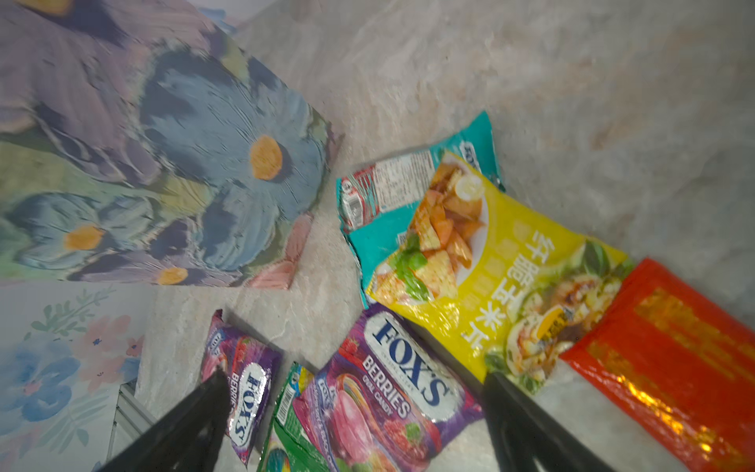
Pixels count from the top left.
Prompt: Printing this photo line by line beginning at the top, would the teal packet at (381, 192) start printing later than the yellow pack?
Response: No.

Prompt: Which is safer from a crop that removes the top part of the photo, the green packet at (289, 453) or the teal packet at (381, 192)?
Response: The green packet.

Prompt: With x increasing rightward in the image, would sorting the list [the yellow pack, the green packet at (289, 453)] by ascending x leave it unchanged?
Response: No.

Prompt: If I tell a helper to swap the green packet at (289, 453) with the yellow pack, in which direction would they carry the green packet at (289, 453) across the image, left or right?
Response: Right.

Prompt: Would it be correct to say the yellow pack sits farther from the lens than the green packet at (289, 453)?
Response: No.

Prompt: If the items were listed from top to bottom as they appear in the image, would the green packet at (289, 453) come before the yellow pack?
Response: No.

